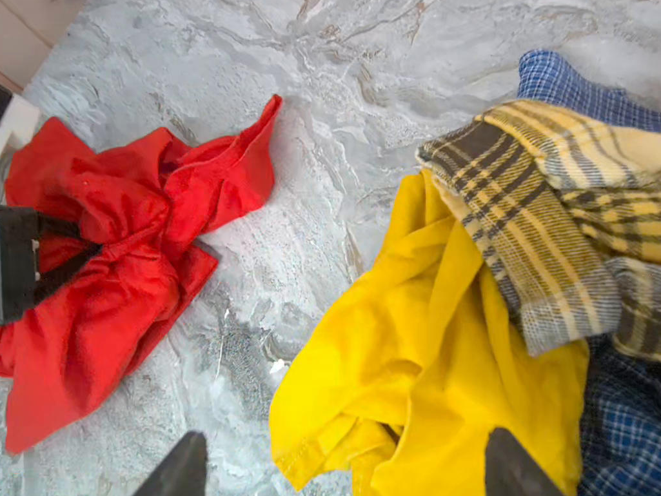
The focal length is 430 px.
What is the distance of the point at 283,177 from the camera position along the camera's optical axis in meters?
0.392

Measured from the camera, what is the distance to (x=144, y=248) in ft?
1.175

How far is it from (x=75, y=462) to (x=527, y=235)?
1.225 ft

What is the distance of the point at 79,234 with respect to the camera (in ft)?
1.163

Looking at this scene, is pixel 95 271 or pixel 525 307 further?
pixel 95 271

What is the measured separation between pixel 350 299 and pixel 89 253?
9.64 inches

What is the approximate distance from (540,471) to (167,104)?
1.589 ft

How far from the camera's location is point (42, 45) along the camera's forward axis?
0.632 meters

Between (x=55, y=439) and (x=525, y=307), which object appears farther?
(x=55, y=439)

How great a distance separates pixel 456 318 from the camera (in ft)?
0.612

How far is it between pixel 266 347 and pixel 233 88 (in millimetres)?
258

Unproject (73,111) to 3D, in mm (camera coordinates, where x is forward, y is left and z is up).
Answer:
(514, 303, 154)

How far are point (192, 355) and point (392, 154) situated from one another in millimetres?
226

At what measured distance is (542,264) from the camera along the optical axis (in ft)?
0.564

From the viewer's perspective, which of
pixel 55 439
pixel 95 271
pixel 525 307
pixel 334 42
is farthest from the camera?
pixel 334 42

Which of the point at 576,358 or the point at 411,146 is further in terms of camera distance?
the point at 411,146

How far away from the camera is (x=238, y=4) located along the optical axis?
49.2 centimetres

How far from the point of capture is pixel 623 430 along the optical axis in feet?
0.613

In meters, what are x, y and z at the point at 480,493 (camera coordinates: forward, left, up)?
(0.185, -0.063, -0.094)

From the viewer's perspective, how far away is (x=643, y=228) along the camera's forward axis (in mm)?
159

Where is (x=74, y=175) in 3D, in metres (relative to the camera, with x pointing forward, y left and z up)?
(0.356, 0.207, 0.057)

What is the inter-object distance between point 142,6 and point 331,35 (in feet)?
0.940

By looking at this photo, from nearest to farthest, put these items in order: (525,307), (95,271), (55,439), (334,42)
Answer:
(525,307)
(95,271)
(55,439)
(334,42)
